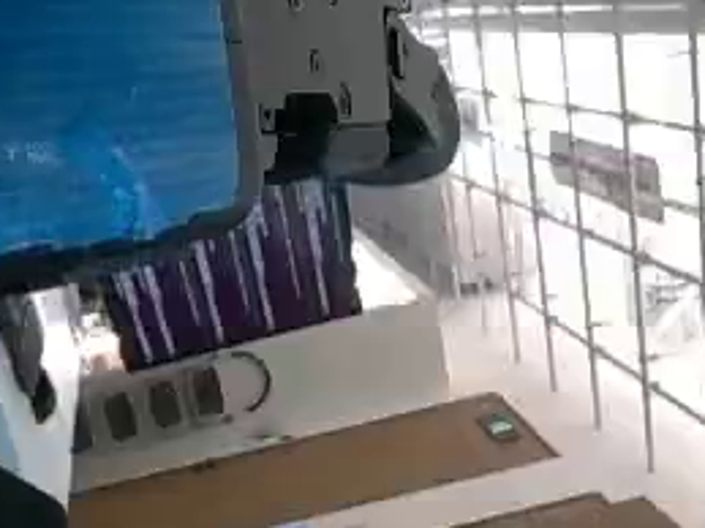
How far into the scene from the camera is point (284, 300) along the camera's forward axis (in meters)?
1.444

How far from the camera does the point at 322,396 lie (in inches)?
193.53

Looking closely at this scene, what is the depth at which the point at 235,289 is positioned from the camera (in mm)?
1424

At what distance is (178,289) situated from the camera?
4.627 ft

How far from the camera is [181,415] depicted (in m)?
4.751

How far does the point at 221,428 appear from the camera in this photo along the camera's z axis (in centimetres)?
480.1

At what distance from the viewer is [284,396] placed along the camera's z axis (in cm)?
487.2

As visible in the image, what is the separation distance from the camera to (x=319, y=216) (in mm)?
1406
